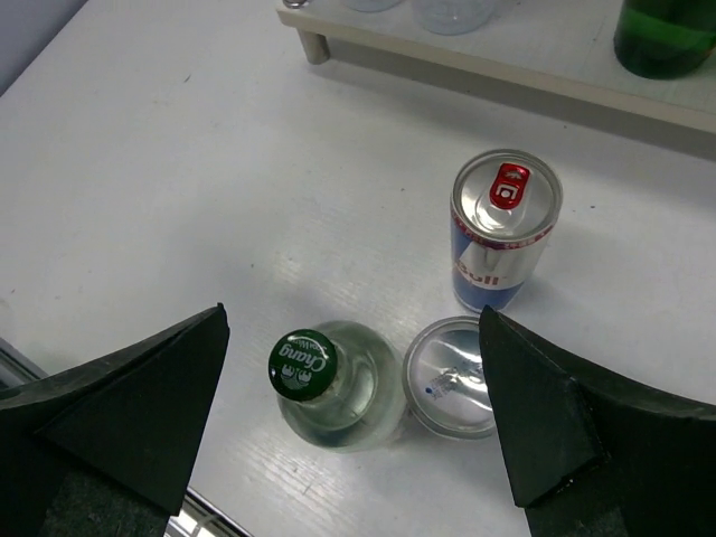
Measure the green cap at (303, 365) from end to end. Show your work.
True span ≈ 2.5 cm
Edges: (303, 329), (303, 401)
Apparent span = 401 - 329 = 72 px
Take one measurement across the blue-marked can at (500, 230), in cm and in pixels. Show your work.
True span ≈ 4.7 cm
Edges: (452, 230), (550, 230)
Apparent span = 550 - 452 = 98 px
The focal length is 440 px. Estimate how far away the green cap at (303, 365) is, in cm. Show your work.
Distance from the camera = focal length · true span / apparent span = 440 · 2.5 / 72 = 15.3 cm
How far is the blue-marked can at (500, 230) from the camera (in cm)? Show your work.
Distance from the camera = focal length · true span / apparent span = 440 · 4.7 / 98 = 21.1 cm
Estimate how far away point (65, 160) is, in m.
0.46
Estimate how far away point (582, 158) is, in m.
0.35
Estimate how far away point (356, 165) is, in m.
0.39
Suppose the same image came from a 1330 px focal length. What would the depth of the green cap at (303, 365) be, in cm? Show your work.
Distance from the camera = focal length · true span / apparent span = 1330 · 2.5 / 72 = 46.2 cm
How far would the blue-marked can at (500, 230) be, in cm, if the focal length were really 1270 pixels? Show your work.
Distance from the camera = focal length · true span / apparent span = 1270 · 4.7 / 98 = 60.9 cm
